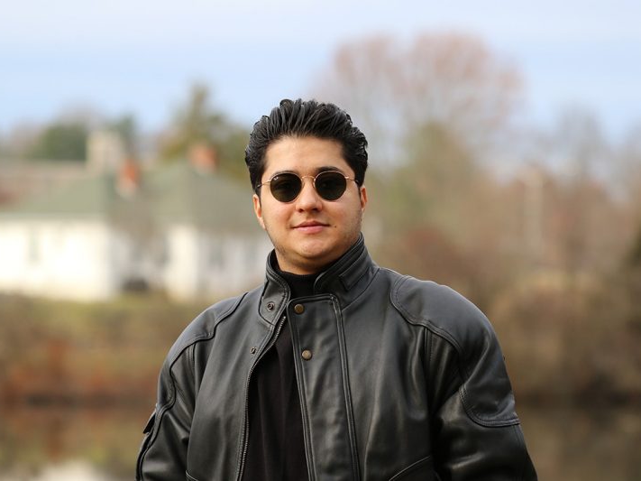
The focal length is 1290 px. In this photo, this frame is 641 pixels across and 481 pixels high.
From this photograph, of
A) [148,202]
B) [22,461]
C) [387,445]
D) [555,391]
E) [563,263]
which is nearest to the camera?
[387,445]

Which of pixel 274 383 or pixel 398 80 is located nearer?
pixel 274 383

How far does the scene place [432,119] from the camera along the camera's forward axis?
5696cm

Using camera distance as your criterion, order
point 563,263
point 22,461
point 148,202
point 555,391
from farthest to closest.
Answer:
1. point 148,202
2. point 563,263
3. point 555,391
4. point 22,461

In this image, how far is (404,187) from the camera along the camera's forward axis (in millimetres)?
52569

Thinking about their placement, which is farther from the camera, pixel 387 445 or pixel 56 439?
pixel 56 439

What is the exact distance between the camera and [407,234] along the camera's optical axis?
4259cm

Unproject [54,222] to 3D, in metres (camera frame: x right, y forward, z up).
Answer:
(-11.00, 53.14, 0.75)

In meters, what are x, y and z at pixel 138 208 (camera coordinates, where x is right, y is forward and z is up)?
(-7.63, 53.83, 1.32)

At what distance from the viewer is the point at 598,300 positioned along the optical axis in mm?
38680

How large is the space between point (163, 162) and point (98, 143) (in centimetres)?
1090

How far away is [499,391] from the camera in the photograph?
3.17 metres

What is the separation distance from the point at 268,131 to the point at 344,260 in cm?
41

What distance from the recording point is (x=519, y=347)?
122ft

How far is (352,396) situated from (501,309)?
116 feet

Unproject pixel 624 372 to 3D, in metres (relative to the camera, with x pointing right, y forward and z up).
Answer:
(8.92, 37.87, -3.86)

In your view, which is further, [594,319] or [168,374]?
[594,319]

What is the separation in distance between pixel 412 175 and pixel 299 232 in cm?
5038

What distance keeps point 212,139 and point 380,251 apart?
3096cm

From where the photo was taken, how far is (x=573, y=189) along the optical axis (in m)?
52.5

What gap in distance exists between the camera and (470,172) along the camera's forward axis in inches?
2167

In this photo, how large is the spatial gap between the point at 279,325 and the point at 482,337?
53 centimetres

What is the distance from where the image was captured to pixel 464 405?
313 centimetres
